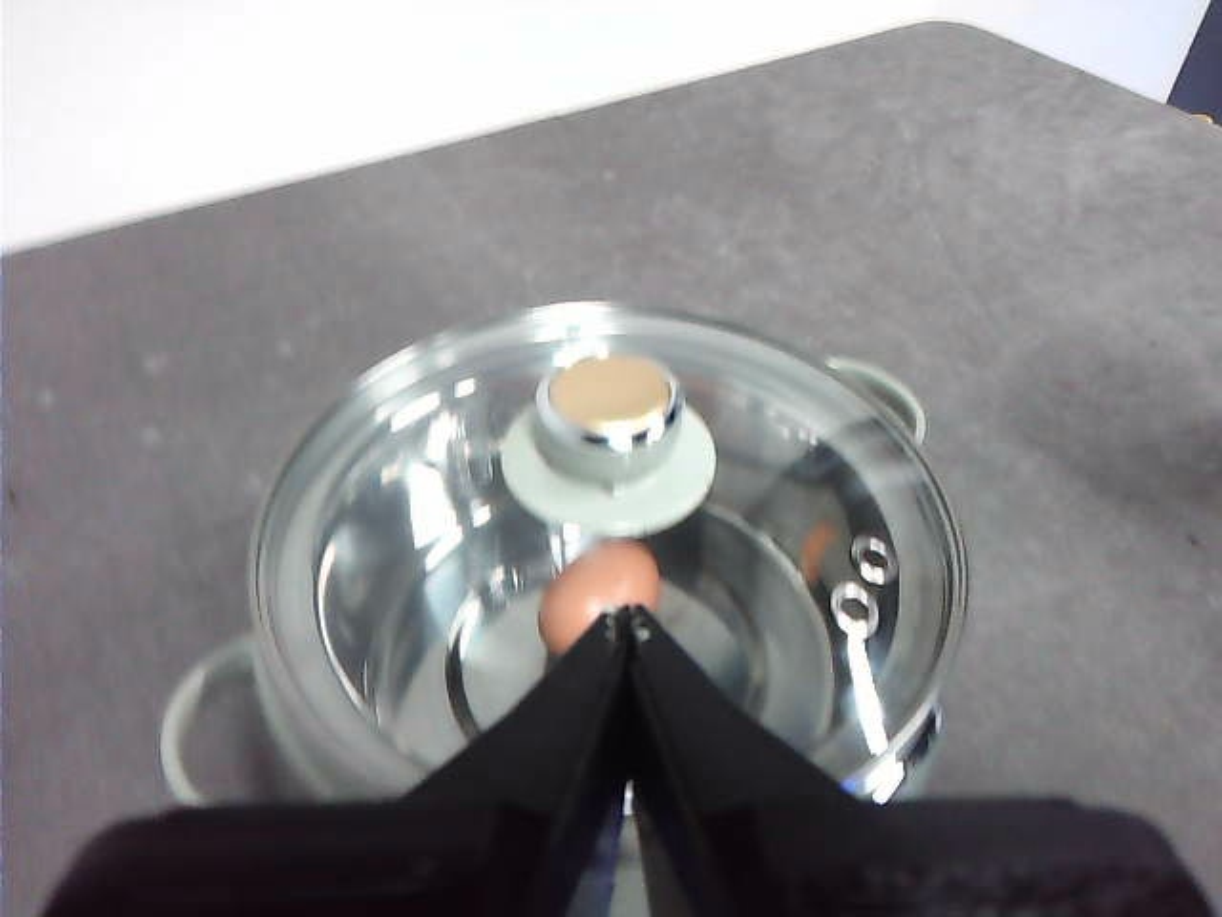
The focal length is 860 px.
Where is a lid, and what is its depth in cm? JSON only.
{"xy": [764, 478], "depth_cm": 37.9}
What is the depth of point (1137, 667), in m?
0.418
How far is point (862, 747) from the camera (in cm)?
24.9
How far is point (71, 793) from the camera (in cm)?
37.3
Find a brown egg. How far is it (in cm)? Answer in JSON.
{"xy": [598, 589], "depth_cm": 29.3}
